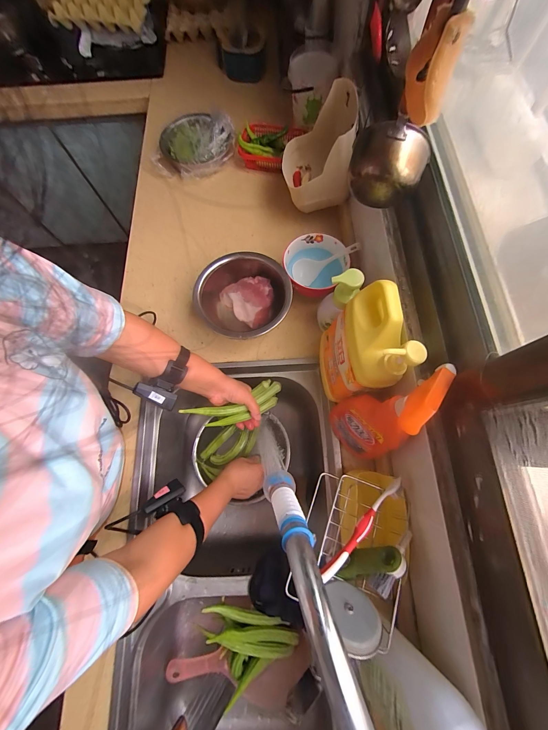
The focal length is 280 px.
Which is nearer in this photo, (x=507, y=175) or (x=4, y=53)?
(x=507, y=175)

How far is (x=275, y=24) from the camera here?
105.6cm

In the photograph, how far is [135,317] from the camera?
0.438 meters

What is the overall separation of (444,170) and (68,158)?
1491mm

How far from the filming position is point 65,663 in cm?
23.6

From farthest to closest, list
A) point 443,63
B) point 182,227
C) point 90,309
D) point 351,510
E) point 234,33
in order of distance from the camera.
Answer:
point 234,33 → point 182,227 → point 351,510 → point 90,309 → point 443,63

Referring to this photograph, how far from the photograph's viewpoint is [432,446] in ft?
1.152

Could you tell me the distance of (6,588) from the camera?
0.198 metres

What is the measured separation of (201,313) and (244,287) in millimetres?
107

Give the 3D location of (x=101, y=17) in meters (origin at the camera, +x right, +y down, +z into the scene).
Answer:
(-0.592, -1.191, 0.943)

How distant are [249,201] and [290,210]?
0.130 metres

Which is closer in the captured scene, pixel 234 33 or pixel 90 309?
pixel 90 309

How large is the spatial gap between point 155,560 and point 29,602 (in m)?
0.159

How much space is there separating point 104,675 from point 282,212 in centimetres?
105.4

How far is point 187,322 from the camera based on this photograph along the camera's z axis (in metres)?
0.643

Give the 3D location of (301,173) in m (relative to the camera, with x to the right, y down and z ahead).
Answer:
(0.074, -0.514, 0.740)

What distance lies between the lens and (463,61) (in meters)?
0.548

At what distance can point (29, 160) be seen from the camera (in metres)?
1.186

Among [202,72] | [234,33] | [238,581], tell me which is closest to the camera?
[238,581]

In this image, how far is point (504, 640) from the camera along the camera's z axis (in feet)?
0.965

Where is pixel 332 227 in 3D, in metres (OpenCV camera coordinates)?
(0.153, -0.363, 0.726)

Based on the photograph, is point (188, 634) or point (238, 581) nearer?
point (238, 581)

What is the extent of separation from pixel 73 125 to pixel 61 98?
84 millimetres
